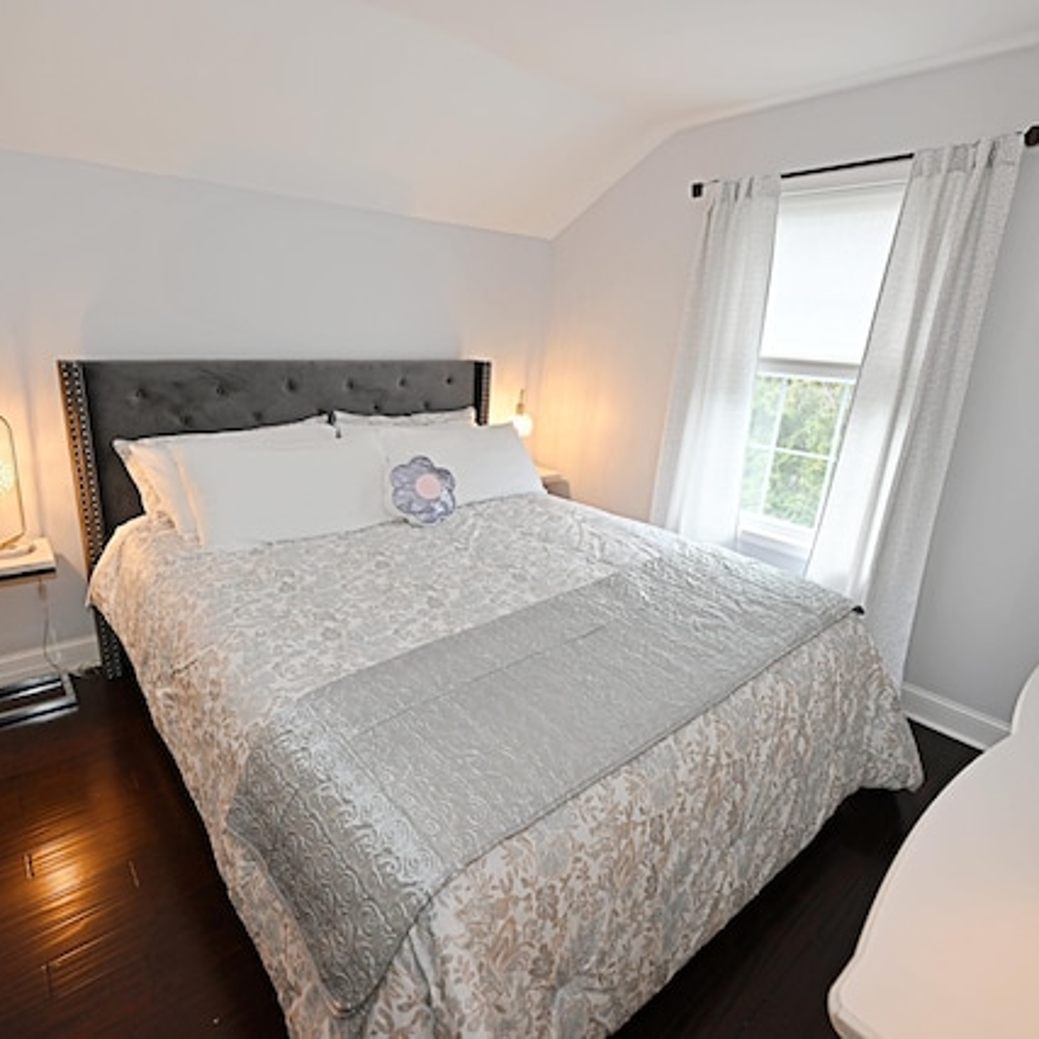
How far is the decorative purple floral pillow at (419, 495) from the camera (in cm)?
246.7
